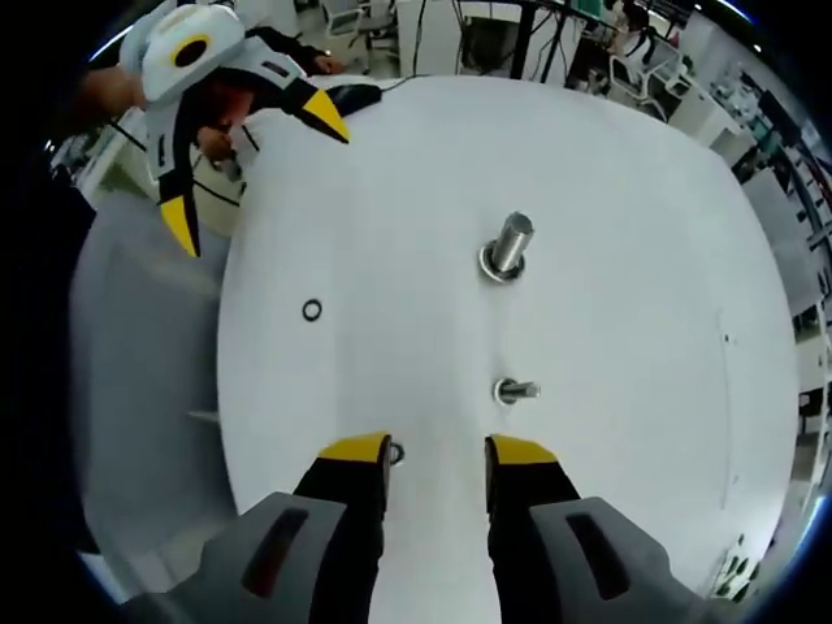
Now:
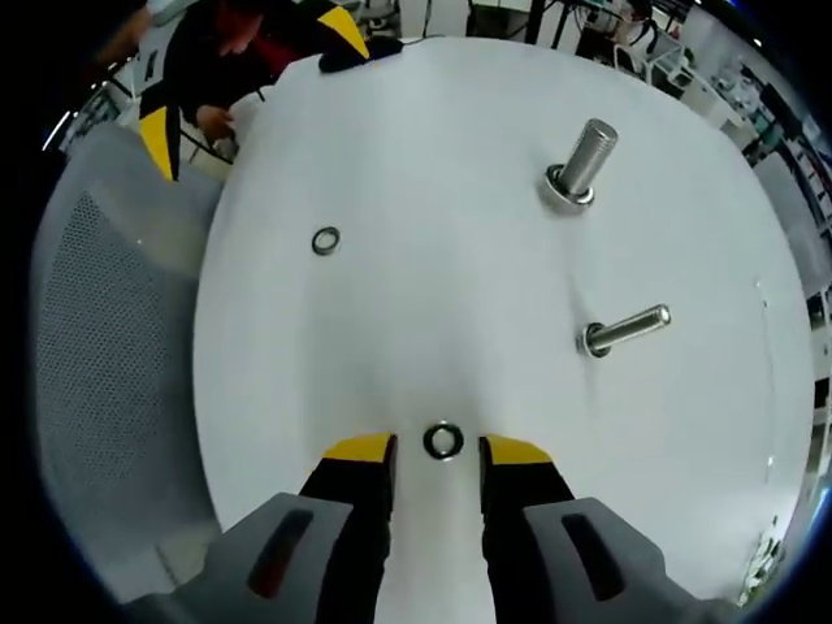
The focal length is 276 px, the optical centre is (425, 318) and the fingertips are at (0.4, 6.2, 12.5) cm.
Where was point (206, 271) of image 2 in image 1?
[222, 319]
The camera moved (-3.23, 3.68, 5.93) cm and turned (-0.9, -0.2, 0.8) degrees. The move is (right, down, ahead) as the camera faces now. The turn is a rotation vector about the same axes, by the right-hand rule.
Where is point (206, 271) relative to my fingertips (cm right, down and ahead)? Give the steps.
Same point in image 1: (222, 319)
Lens distortion: too large to triangulate
Depth ~ 15.3 cm
Right of the camera ~ -16.1 cm
Down from the camera ~ -3.4 cm
Offset = (right, down, depth) - fingertips = (-16.1, -3.4, 15.3) - (0.4, 6.2, 12.5) = (-16.5, -9.6, 2.8) cm
Is that point where the fingertips would close? no
